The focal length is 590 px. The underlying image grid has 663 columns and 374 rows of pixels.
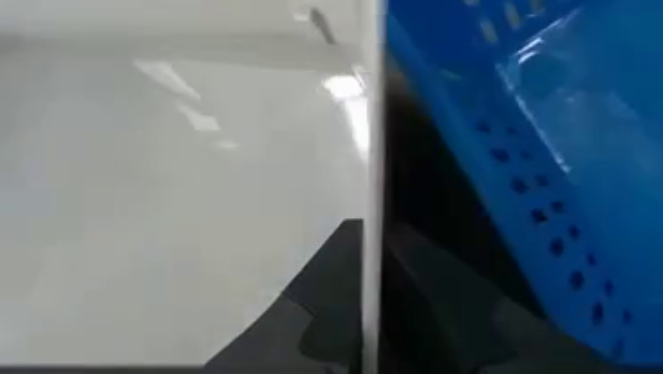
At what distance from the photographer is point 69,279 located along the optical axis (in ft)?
0.612

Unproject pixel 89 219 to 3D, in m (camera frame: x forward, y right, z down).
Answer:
(0.186, -0.077, 0.010)

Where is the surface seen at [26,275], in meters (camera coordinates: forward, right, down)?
(0.191, -0.100, 0.029)

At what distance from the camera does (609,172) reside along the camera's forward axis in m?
0.153

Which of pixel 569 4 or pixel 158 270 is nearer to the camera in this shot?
pixel 569 4

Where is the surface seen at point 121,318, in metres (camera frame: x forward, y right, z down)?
(0.180, -0.064, 0.040)

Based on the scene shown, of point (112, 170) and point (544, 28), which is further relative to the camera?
point (112, 170)

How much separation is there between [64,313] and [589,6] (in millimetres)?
180

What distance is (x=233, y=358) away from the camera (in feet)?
0.197

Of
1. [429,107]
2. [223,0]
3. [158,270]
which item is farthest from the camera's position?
[158,270]

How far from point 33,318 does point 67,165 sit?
0.051 metres

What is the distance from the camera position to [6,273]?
194 millimetres

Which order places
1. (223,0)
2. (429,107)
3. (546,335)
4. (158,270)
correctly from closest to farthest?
(546,335)
(429,107)
(223,0)
(158,270)

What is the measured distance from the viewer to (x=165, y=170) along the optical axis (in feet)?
0.583

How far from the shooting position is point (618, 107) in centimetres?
15.3

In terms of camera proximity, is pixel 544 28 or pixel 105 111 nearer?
pixel 544 28

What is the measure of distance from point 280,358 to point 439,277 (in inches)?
1.14

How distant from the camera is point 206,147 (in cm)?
17.3

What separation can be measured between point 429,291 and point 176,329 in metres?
0.117

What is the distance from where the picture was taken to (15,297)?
0.192m

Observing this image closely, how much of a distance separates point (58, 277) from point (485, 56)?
0.482 feet

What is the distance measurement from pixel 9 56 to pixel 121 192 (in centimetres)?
6.6

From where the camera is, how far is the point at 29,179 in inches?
7.59
